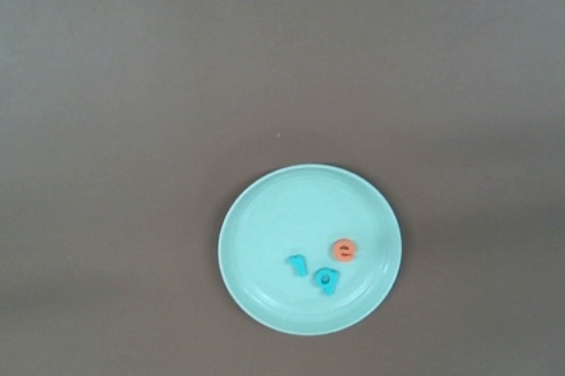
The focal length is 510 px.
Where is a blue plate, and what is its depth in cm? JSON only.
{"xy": [298, 211], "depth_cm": 55.8}
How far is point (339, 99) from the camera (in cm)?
52.4
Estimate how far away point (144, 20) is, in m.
0.499
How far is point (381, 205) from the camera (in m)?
0.542
